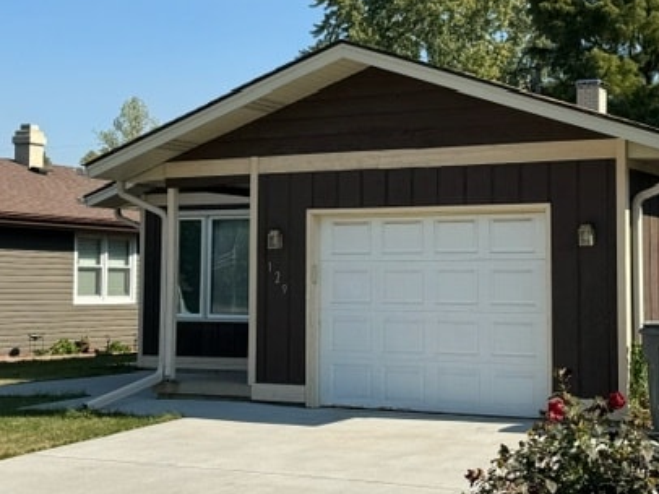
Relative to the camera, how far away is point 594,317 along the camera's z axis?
11.2 meters

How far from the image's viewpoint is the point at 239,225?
16.7 meters

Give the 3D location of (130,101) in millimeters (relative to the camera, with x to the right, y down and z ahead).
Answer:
(-13360, -9768, 74408)

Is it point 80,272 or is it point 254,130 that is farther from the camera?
point 80,272

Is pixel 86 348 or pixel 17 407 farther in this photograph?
pixel 86 348

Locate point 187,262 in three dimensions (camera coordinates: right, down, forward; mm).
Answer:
(-2191, 235, 17158)

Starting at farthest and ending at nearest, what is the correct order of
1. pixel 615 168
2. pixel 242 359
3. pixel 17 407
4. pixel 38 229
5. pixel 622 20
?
pixel 622 20 → pixel 38 229 → pixel 242 359 → pixel 17 407 → pixel 615 168

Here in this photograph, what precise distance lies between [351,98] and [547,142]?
8.06 feet

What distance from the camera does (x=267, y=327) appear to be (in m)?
13.1

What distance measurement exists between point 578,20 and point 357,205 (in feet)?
68.1

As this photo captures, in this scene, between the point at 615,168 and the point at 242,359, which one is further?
the point at 242,359

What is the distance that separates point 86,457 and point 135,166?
5.09m

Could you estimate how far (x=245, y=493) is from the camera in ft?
27.2

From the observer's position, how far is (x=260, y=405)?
12.9 meters

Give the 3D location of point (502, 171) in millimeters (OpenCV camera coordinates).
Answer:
(1841, -804, 11743)

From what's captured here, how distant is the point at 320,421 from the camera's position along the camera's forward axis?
1172 cm

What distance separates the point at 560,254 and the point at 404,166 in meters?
2.03

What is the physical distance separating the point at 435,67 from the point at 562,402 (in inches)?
312

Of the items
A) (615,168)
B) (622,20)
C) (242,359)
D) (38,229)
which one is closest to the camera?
(615,168)

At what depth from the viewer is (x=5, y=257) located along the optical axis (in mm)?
21802

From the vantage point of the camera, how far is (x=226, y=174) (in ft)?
44.6

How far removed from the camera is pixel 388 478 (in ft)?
28.4

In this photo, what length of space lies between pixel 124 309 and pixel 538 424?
20795 millimetres
